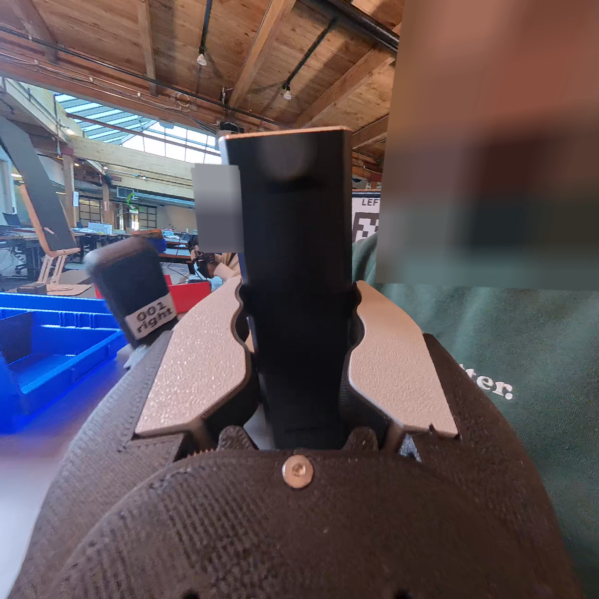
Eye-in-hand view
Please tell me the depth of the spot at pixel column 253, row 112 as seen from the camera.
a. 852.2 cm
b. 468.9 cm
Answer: b.
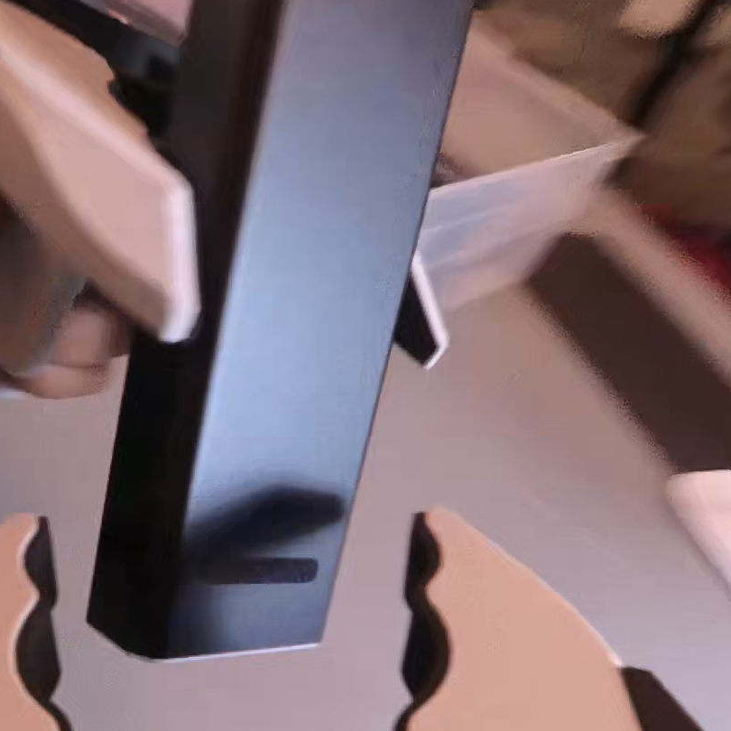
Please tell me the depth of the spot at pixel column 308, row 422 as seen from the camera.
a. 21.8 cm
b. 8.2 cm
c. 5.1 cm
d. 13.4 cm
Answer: d.
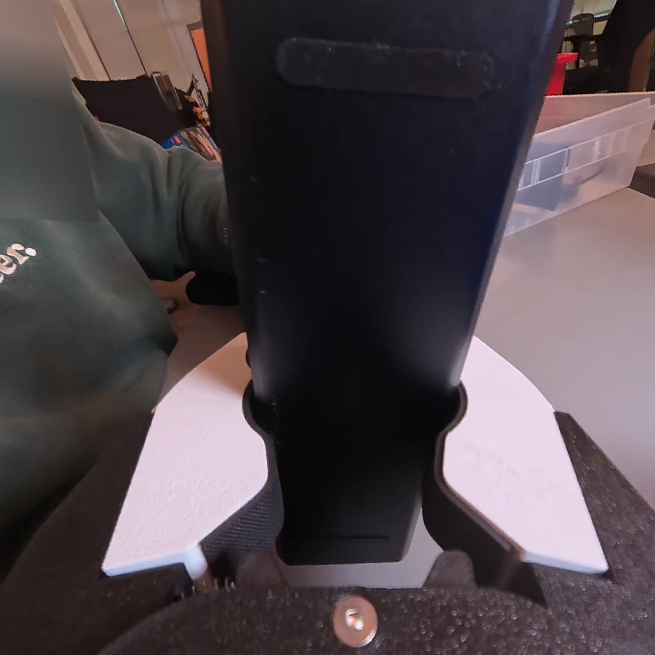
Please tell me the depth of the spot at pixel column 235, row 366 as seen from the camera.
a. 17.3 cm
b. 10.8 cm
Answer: b.
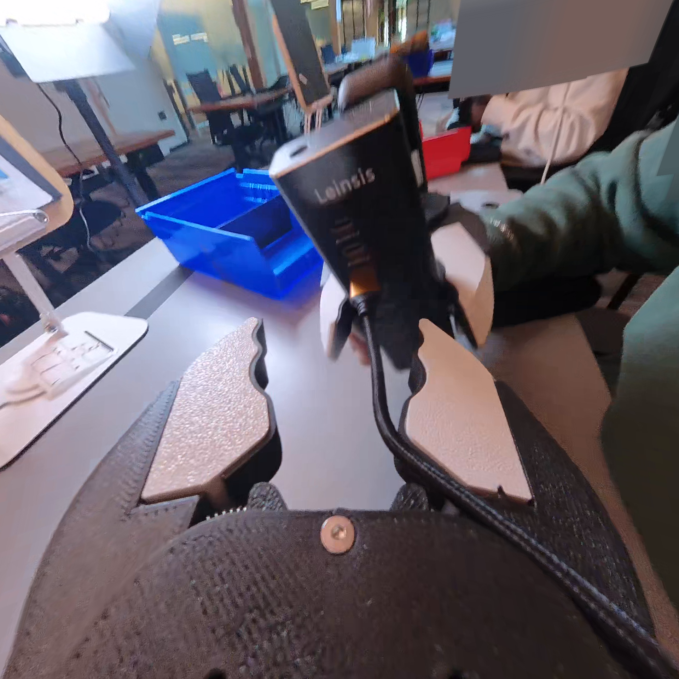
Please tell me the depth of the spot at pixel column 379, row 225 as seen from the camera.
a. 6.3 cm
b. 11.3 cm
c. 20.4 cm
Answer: b.
